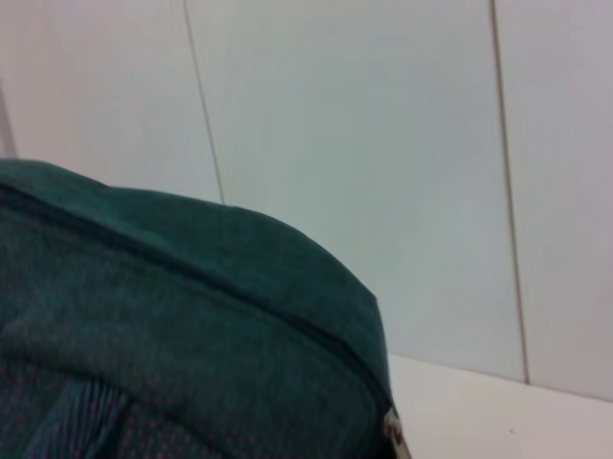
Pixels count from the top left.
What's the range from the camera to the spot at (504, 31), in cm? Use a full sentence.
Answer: The distance between the lens and the spot at (504, 31) is 39.1 centimeters.
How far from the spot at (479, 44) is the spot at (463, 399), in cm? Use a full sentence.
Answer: The spot at (463, 399) and the spot at (479, 44) sit about 27.1 centimeters from each other.
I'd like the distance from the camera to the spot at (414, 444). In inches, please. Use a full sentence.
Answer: Seen from the camera, the spot at (414, 444) lies at a depth of 17.0 inches.
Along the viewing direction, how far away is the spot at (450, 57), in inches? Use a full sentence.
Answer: The z-distance from the camera to the spot at (450, 57) is 16.6 inches.
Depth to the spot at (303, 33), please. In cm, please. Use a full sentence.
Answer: The spot at (303, 33) is at a depth of 51.7 centimeters.
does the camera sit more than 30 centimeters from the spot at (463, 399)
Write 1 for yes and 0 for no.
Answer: 1
